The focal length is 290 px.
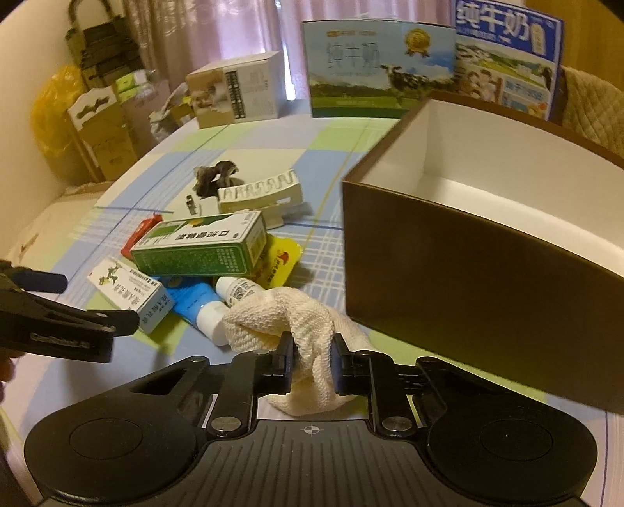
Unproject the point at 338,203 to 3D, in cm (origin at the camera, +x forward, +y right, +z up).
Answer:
(32.9, 3.0, 7.7)

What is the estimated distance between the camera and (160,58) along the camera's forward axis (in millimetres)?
1297

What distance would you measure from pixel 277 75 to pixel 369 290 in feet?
1.767

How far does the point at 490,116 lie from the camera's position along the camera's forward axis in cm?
24.9

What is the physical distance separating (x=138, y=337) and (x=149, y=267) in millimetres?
65

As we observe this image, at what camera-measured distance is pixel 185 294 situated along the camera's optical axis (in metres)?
0.234

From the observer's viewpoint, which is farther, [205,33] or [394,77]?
[205,33]

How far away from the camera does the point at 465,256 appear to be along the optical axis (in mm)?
126

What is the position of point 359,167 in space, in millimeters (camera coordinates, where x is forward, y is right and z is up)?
(149, 26, 55)

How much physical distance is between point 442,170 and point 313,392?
0.324 meters

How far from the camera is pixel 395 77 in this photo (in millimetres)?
433

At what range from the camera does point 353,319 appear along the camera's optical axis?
0.221m

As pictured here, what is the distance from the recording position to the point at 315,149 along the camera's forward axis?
1.394 feet

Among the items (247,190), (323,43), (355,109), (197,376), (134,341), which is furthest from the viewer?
(355,109)

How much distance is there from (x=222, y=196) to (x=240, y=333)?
0.177 meters

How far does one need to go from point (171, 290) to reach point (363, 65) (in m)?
0.481

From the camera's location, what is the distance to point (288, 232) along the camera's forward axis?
304 mm

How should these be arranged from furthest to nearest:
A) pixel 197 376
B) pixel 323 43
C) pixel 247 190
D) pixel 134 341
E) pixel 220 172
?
pixel 323 43
pixel 220 172
pixel 247 190
pixel 134 341
pixel 197 376

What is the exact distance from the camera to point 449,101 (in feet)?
0.874

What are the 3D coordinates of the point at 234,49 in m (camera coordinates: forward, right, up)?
(1.215, -0.423, 1.206)

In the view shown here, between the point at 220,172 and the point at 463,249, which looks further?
the point at 220,172

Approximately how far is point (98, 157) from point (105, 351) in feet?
4.470

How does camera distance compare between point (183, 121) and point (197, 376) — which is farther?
point (183, 121)
